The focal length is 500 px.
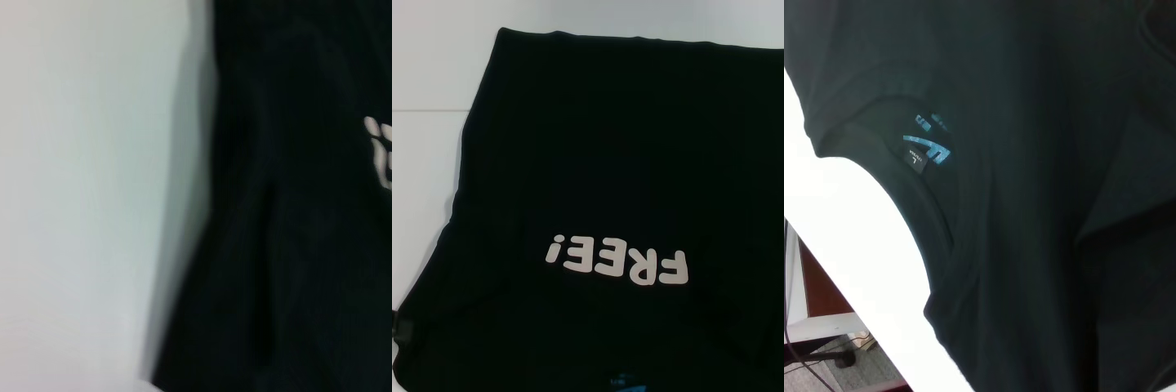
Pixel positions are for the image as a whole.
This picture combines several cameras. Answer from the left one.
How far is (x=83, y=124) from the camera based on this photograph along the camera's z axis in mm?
188

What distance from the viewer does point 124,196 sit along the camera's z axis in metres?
0.198

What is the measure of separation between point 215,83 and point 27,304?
135 millimetres

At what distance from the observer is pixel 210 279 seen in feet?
0.733

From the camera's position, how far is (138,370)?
19.5 cm

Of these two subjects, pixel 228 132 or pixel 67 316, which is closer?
pixel 67 316

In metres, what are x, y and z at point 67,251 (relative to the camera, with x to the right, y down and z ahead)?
(-0.046, 0.020, 0.178)

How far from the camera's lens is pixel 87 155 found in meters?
0.187

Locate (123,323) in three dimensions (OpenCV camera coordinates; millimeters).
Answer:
(-28, 49, 192)

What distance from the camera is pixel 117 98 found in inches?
7.86

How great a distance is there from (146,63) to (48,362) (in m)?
0.125

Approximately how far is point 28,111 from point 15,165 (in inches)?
0.77

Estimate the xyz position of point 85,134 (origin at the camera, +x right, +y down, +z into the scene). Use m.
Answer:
(-0.042, -0.023, 0.188)

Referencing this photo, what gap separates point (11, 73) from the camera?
16.9cm

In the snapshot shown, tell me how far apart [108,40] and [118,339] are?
0.386 feet

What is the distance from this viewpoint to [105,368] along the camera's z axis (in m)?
0.184

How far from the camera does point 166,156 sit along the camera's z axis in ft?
0.706

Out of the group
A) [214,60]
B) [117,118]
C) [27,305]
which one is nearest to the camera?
[27,305]

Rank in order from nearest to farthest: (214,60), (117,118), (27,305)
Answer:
1. (27,305)
2. (117,118)
3. (214,60)

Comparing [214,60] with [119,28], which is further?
[214,60]

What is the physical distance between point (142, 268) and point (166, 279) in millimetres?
14

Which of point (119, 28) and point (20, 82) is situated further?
point (119, 28)

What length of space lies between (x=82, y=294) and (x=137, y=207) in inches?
1.61
